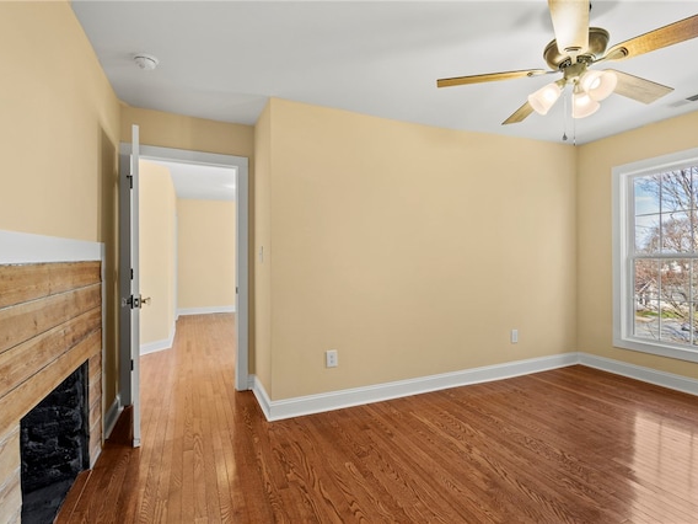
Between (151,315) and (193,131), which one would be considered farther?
(151,315)

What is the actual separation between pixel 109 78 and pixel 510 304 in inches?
155

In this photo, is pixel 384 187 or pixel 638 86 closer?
pixel 638 86

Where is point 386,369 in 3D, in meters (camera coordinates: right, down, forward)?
(0.33, 0.95, 3.30)

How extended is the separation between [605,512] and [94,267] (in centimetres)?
313

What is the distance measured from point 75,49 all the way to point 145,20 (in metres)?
0.39

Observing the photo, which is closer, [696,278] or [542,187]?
[696,278]

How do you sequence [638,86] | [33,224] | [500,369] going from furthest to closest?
[500,369]
[638,86]
[33,224]

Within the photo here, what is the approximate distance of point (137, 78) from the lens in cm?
262

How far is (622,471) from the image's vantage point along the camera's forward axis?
2094 millimetres

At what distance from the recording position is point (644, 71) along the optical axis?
8.32 feet

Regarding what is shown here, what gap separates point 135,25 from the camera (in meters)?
2.04

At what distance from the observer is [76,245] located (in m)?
2.10

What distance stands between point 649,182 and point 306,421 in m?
3.97

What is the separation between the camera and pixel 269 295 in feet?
9.63

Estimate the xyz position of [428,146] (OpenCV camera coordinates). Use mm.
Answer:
(746, -1075, 3500)

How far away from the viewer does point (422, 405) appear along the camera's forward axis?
10.3 ft

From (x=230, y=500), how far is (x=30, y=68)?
2135 mm

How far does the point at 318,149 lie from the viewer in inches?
120

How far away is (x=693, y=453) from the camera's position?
2270 millimetres

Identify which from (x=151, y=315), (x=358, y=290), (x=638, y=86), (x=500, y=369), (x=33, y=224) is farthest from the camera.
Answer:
(x=151, y=315)

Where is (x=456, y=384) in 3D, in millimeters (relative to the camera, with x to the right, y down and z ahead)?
(1034, 1171, 3574)

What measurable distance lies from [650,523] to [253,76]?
3.32 m
